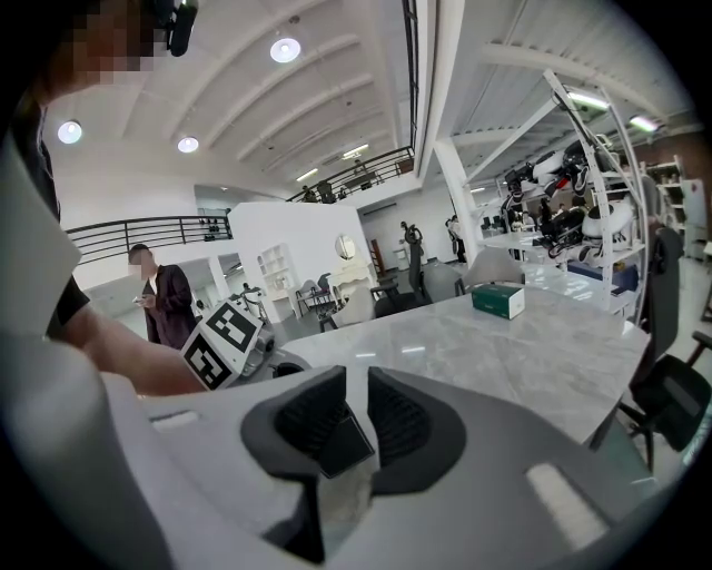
The point at x=425, y=145 or the point at x=451, y=174, farther from camera?
a. the point at x=451, y=174
b. the point at x=425, y=145
Answer: b. the point at x=425, y=145
Calculate the distance from the point at x=451, y=174 to the point at x=272, y=229.
a. 291 cm
b. 415 cm
c. 204 cm
Answer: b. 415 cm
distance camera the point at x=206, y=227
a. 196 cm
b. 411 cm
c. 1817 cm
d. 864 cm
Answer: b. 411 cm
